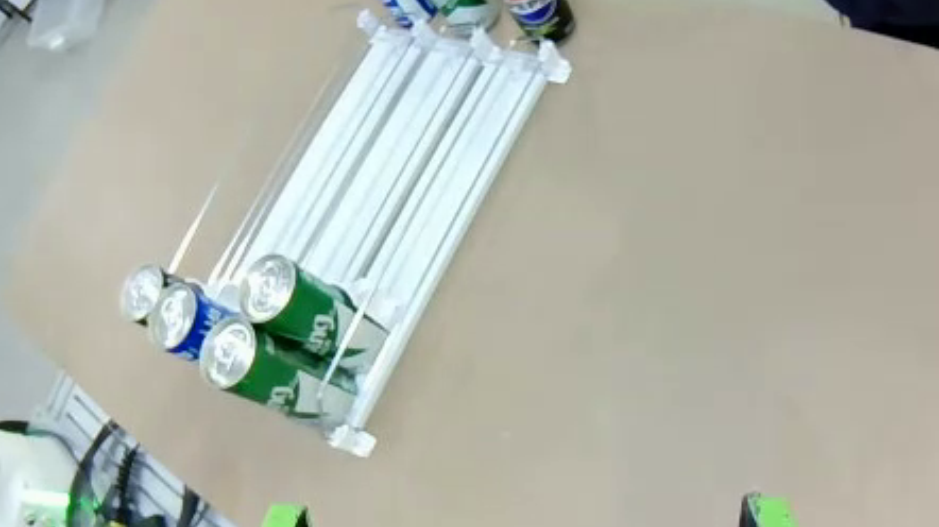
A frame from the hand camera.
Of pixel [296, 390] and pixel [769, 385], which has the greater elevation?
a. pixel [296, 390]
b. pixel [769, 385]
a
